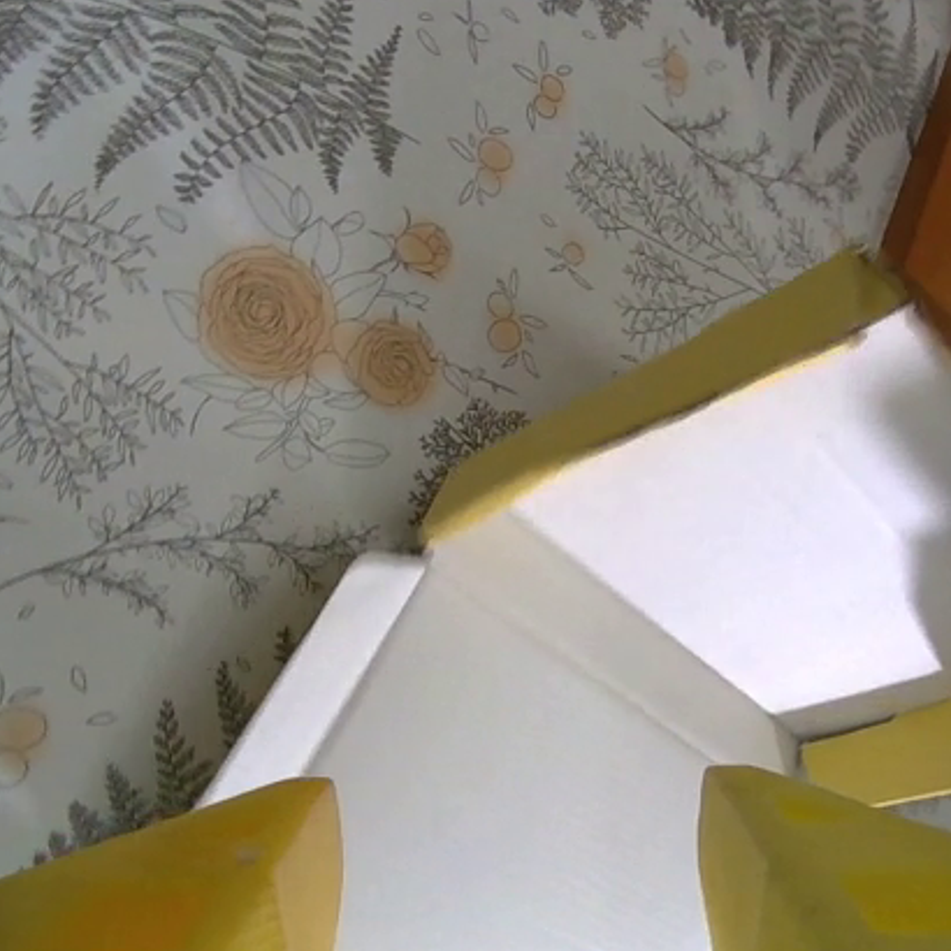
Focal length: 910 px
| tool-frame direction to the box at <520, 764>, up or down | Down. |
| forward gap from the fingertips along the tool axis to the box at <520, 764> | 15.0 cm. |
